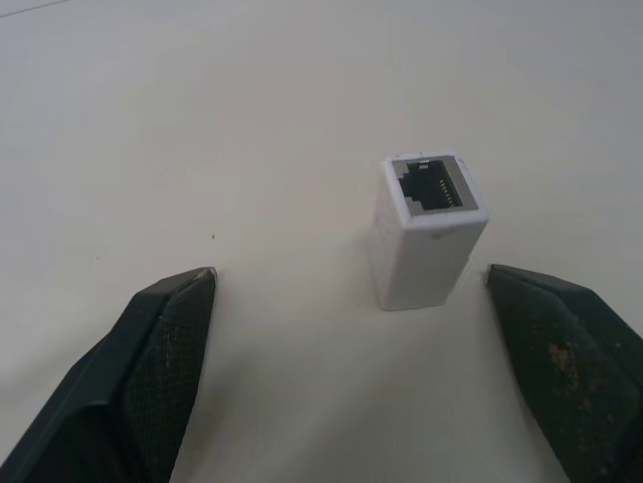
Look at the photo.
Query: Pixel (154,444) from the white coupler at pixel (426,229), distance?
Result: 6.2 cm
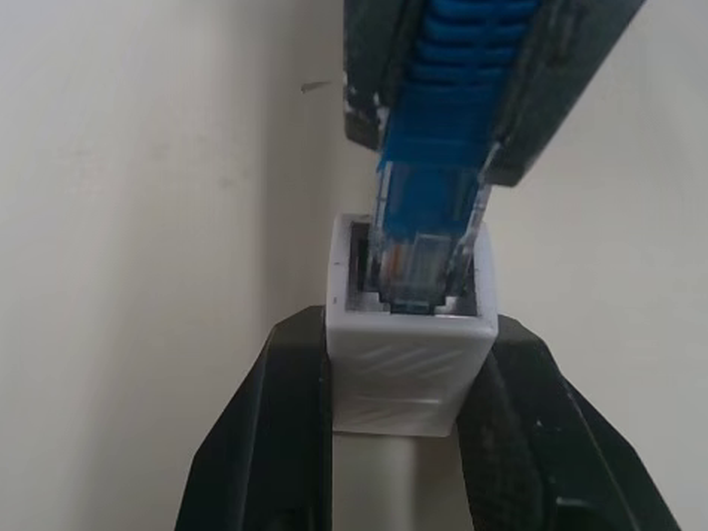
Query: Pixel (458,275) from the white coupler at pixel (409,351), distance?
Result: 1.2 cm
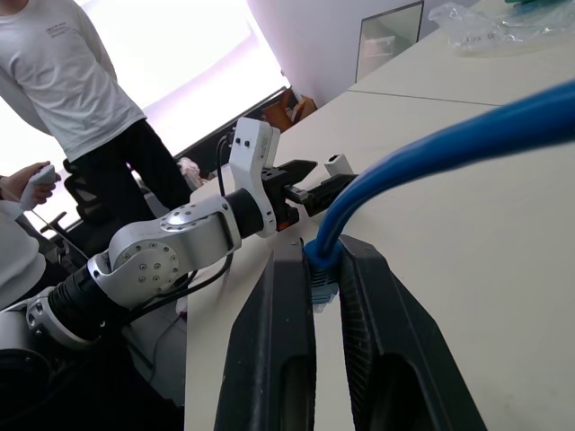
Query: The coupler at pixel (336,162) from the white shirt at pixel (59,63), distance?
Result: 106.7 cm
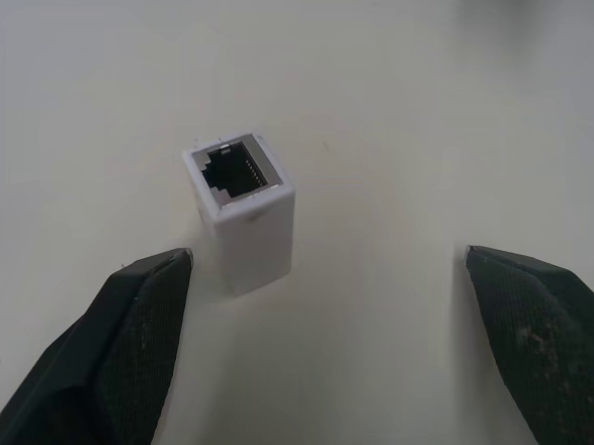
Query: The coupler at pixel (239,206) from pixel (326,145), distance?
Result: 5.4 cm
